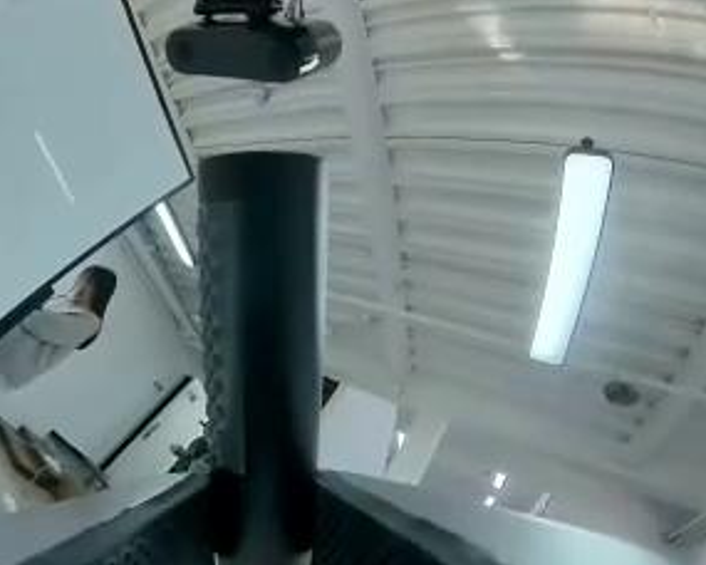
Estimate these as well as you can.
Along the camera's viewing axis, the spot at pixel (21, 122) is 0.63 m out.
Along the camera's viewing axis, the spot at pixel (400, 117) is 1.97 m out.
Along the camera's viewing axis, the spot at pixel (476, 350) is 2.85 m out.
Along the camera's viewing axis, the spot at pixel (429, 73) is 1.74 m out.
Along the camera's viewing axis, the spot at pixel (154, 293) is 4.53 m out.
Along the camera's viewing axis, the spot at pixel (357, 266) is 2.91 m out.
